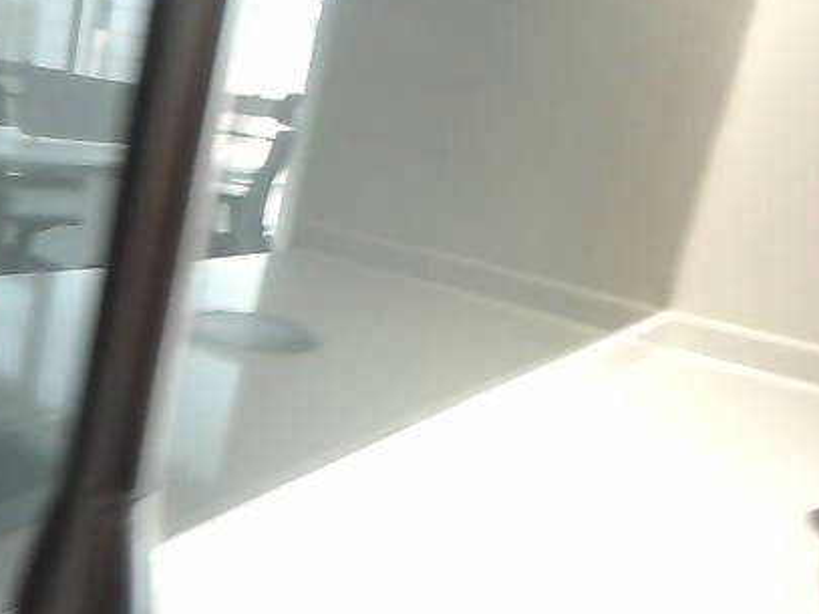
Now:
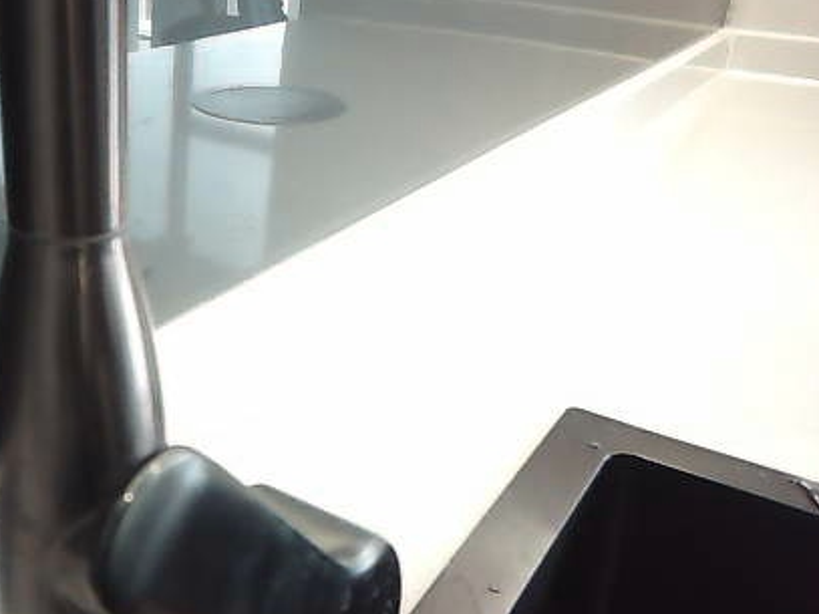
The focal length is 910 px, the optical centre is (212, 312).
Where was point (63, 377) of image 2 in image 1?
out of view
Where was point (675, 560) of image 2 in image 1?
out of view
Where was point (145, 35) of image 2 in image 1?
hidden
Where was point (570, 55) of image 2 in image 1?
[526, 327]
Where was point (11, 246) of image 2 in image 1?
[56, 497]
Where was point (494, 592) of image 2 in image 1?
out of view
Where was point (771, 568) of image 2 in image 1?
out of view
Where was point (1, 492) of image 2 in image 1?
out of view
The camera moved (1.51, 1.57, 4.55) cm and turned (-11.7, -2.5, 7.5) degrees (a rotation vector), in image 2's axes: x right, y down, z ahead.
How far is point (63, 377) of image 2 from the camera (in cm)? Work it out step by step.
Match in image 1: out of view, so can't triangulate
Estimated depth ~ 18.1 cm
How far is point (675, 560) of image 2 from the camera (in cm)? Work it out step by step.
Match in image 1: out of view, so can't triangulate
Estimated depth ~ 35.2 cm
